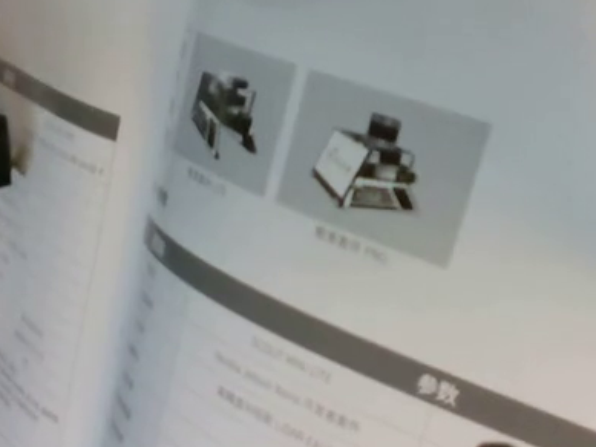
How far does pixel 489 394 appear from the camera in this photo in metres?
0.198

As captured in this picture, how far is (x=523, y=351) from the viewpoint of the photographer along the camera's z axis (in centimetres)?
19.3

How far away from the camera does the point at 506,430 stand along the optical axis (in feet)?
0.643

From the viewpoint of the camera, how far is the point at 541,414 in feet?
0.627

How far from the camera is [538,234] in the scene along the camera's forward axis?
0.624 feet

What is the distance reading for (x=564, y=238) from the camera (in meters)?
0.187

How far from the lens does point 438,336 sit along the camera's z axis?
0.670 feet

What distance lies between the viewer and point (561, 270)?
0.616ft

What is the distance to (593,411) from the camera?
0.185 metres
